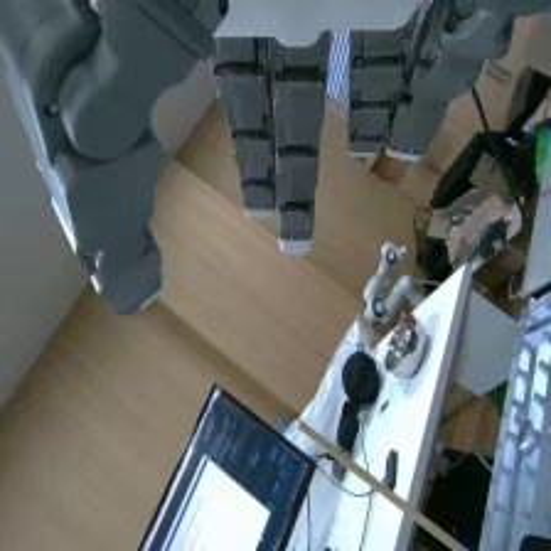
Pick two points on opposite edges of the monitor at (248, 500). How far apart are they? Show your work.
True size: about 32.5 cm
Opposite edges: (178, 468), (294, 521)
Apparent size = sqrt((294 - 178)^2 + (521 - 468)^2) = 128 px
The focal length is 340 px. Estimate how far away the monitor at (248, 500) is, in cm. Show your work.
Distance from the camera = focal length * true size / apparent size = 340 * 32.5 / 128 = 86.3 cm
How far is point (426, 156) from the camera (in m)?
2.885
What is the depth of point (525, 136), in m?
1.903
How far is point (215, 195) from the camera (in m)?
2.894
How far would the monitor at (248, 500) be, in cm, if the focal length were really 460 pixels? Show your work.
Distance from the camera = focal length * true size / apparent size = 460 * 32.5 / 128 = 116.8 cm
